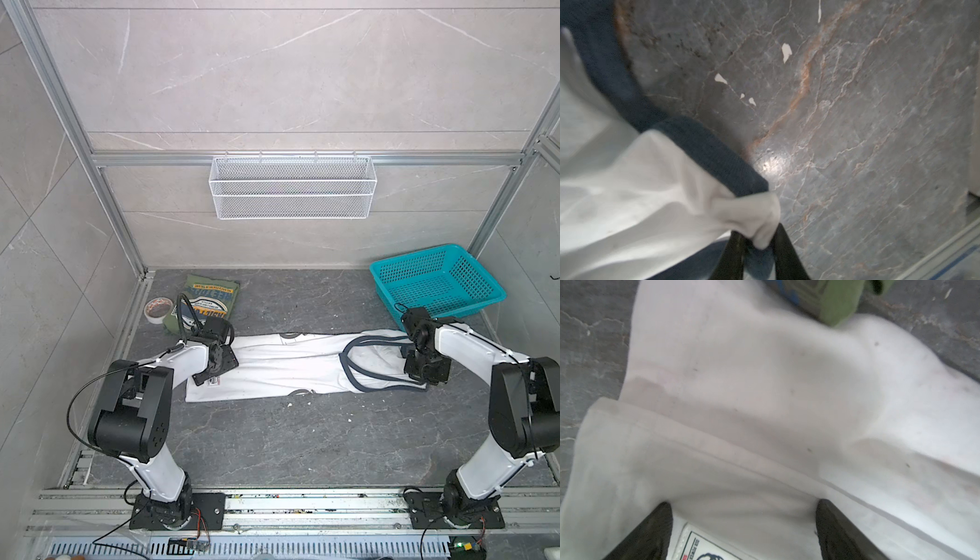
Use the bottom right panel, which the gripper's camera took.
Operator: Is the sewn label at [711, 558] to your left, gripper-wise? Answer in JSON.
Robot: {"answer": true}
